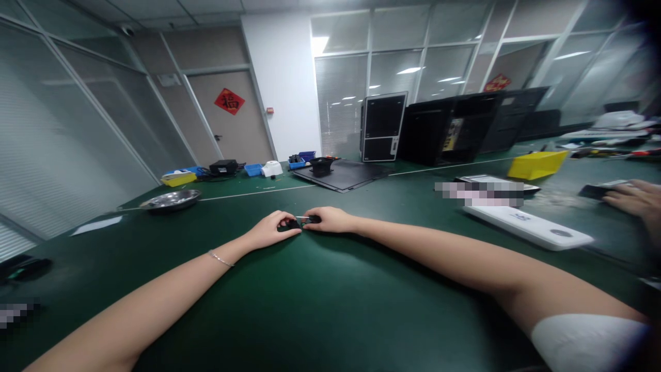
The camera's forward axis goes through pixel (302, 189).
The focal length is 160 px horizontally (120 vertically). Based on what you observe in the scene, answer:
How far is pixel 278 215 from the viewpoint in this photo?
0.391m

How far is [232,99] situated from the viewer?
2.539 meters

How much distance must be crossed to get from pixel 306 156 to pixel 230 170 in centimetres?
49.6

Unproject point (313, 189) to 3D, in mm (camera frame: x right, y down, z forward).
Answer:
(42, 1, 624)

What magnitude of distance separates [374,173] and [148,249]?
1.039m

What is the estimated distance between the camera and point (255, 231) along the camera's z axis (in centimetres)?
33.8

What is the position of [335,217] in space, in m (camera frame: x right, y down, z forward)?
(0.068, 0.078, 0.344)

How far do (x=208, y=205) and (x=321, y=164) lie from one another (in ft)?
1.772

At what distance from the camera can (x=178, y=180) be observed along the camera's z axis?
35.98 inches

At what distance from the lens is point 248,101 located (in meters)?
2.587

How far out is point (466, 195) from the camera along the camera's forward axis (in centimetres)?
47.8

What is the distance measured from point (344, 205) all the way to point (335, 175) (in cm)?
29.2

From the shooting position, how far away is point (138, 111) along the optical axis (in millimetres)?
2251

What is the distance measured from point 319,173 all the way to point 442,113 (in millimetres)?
575

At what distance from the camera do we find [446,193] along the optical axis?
0.513 m

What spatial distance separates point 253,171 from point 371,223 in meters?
0.794

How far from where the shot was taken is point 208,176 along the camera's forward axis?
3.286 feet

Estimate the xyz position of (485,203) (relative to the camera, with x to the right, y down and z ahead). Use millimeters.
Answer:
(502, 51, 445)
